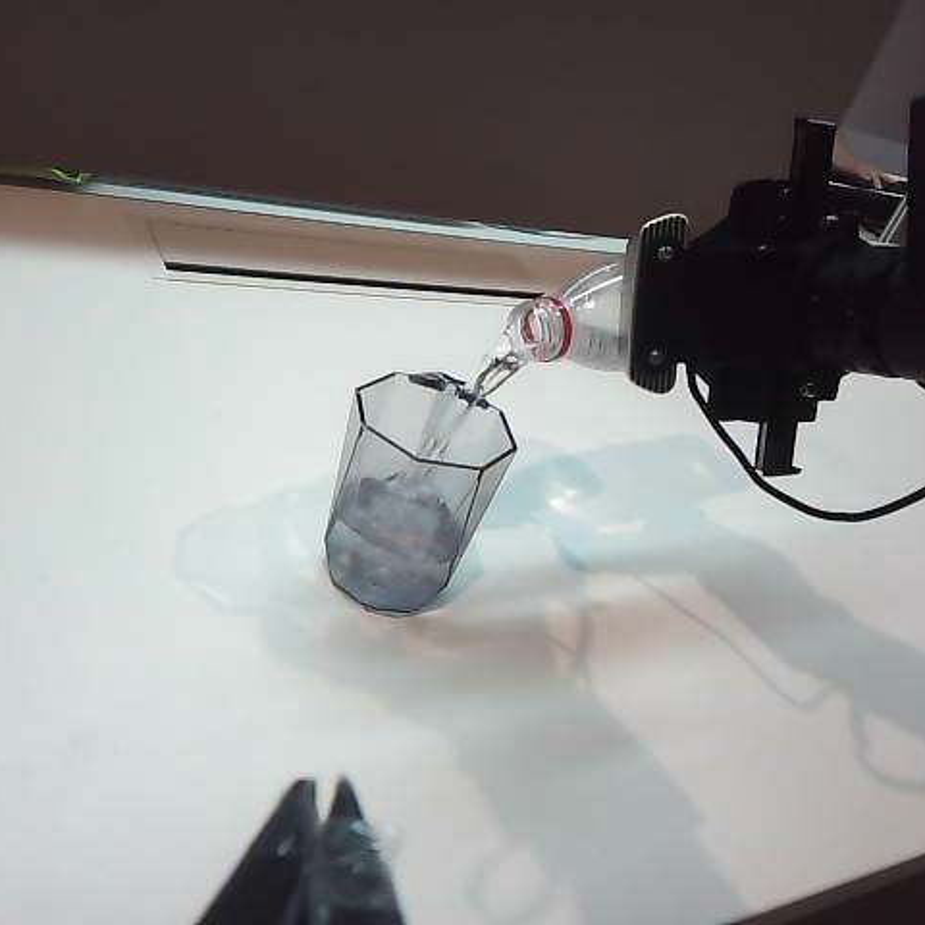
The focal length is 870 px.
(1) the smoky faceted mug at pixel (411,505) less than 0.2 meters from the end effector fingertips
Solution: nope
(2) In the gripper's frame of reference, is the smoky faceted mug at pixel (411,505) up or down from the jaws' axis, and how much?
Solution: down 0.136 meters
